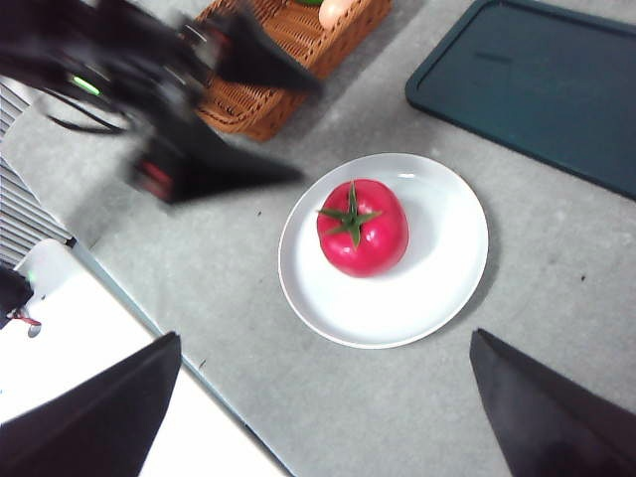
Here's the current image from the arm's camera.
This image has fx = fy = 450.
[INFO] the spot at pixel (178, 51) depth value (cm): 26
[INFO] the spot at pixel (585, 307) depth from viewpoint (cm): 33
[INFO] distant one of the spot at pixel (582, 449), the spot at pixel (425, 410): spot at pixel (425, 410)
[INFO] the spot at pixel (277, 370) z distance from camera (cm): 39
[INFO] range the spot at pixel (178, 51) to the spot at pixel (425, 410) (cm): 30
